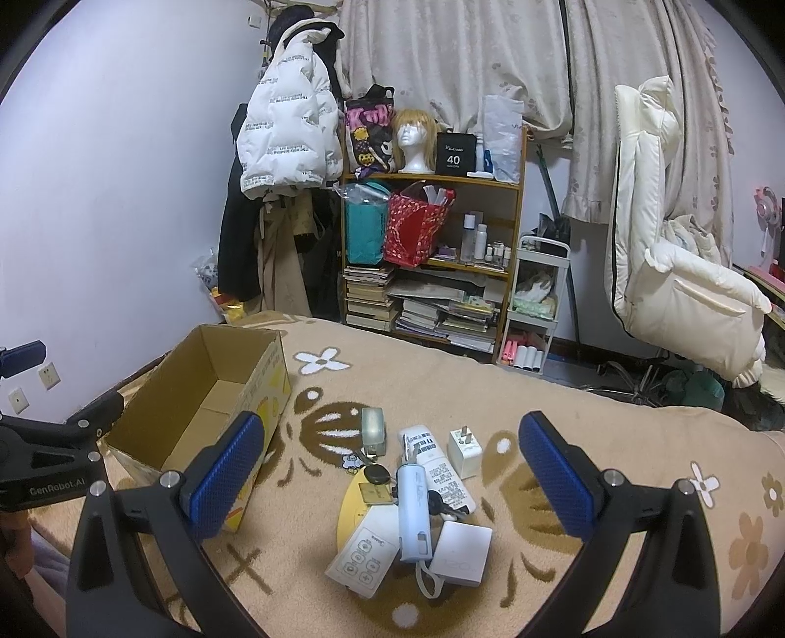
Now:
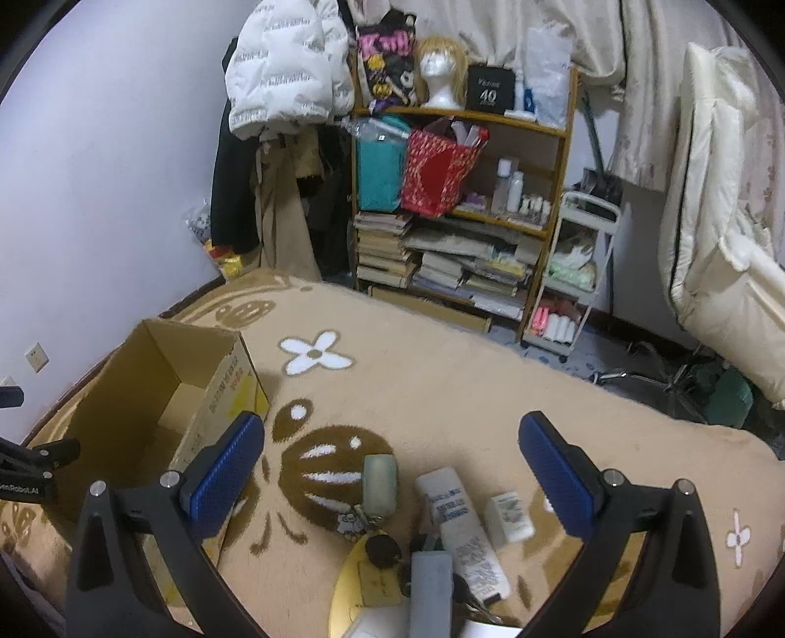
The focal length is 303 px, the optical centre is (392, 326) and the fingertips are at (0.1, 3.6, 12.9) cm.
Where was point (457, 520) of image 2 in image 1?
[428, 452]
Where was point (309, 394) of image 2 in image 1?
[319, 385]
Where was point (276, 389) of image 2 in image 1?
[295, 382]
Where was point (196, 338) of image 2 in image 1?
[241, 338]
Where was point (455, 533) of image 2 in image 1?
[427, 460]
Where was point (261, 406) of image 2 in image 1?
[286, 390]
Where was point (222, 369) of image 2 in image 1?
[265, 356]
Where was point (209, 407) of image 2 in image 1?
[253, 388]
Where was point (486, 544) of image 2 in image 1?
[452, 470]
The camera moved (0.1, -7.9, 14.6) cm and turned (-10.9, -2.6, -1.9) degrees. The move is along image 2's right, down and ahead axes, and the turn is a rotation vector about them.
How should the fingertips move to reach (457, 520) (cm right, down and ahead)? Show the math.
In image 1: (428, 452)
Lens distortion: too large to triangulate
Depth by eye ≈ 21.4 cm
Right of the camera ≈ 5.5 cm
Down from the camera ≈ 16.4 cm
From the fingertips = (right, down, depth) - fingertips = (5.5, 16.4, 21.4) - (0.1, 3.6, 12.9) = (5.4, 12.8, 8.5) cm
Between the fingers? no
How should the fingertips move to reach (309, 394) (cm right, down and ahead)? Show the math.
In image 1: (319, 385)
Lens distortion: small
Without the rotation = (319, 385) rotated by (10.9, 2.6, 1.9) degrees = (334, 324)
Parallax in y = 324 - 394 = -70 px
Pixels from centre = 324 - 326 = -2 px
Depth = (focal length * move down - pixels from centre * move ahead) / parallax = (303 * (-7.9) - (-2) * 14.6) / (-70) = (-2393.7 - (-29.2)) / (-70) = -2364.5 / (-70) = 33.8 cm
Right of the camera ≈ -9.6 cm
Down from the camera ≈ 8.0 cm
From the fingertips = (right, down, depth) - fingertips = (-9.6, 8.0, 33.8) - (0.1, 3.6, 12.9) = (-9.7, 4.4, 20.9) cm
Between the fingers? no
